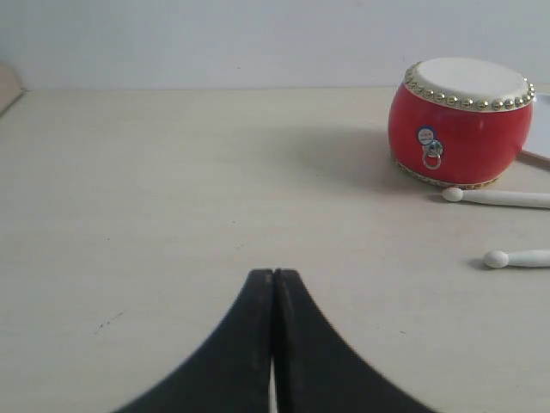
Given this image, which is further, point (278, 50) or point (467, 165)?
point (278, 50)

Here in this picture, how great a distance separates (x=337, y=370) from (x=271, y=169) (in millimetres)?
421

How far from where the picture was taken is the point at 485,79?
0.429m

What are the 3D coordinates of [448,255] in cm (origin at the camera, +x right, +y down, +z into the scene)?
(15.4, 6.0, 37.7)

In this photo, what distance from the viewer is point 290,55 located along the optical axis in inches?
25.62

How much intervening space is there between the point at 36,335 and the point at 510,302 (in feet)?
1.181

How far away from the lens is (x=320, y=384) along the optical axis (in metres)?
0.066

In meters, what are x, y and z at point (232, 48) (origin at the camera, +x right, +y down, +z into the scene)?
(-0.062, -0.209, 0.641)

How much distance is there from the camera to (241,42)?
636 mm

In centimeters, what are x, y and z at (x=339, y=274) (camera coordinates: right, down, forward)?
(5.5, 7.4, 35.8)

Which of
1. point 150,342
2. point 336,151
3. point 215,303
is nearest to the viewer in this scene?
point 150,342

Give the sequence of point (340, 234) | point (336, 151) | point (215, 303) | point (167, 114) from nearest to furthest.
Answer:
point (215, 303) < point (340, 234) < point (336, 151) < point (167, 114)

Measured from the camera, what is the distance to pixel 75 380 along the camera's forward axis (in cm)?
28.3

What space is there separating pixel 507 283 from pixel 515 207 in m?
0.114

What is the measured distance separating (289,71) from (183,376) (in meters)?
0.637

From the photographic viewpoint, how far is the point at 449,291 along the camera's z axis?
34.5 cm

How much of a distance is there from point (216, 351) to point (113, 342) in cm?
26.6

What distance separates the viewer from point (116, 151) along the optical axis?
522 millimetres

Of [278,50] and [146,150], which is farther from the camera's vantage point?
[278,50]

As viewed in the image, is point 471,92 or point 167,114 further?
point 167,114

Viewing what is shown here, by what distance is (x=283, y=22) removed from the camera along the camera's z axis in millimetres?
621

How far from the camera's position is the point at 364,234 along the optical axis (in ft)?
1.309

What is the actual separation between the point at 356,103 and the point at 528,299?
0.376 m
